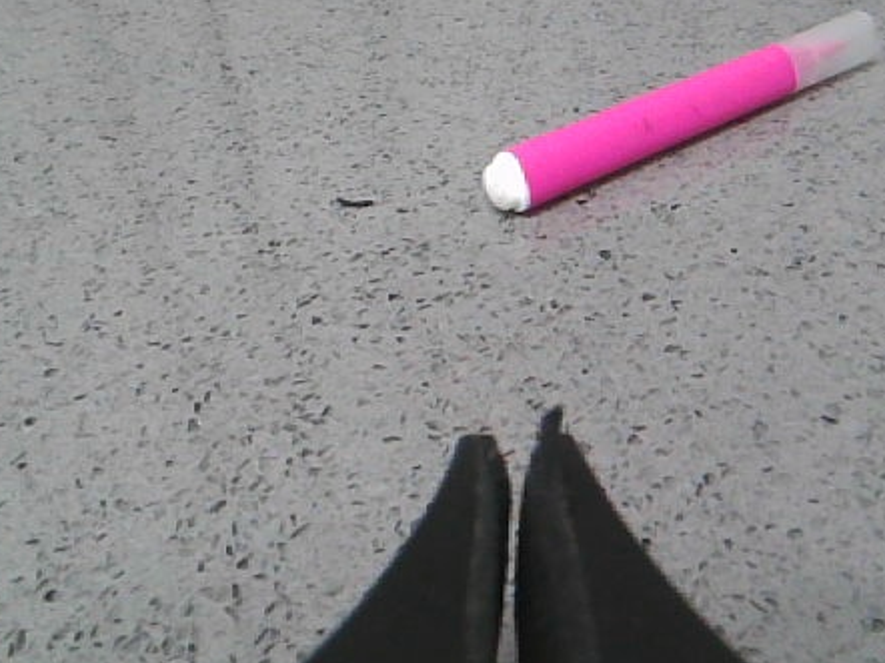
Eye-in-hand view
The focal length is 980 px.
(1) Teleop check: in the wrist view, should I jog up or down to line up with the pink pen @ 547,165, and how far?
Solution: 3 mm up.
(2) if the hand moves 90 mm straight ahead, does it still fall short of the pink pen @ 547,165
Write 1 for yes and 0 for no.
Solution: 1
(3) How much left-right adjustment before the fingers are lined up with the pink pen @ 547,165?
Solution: 10 mm right.
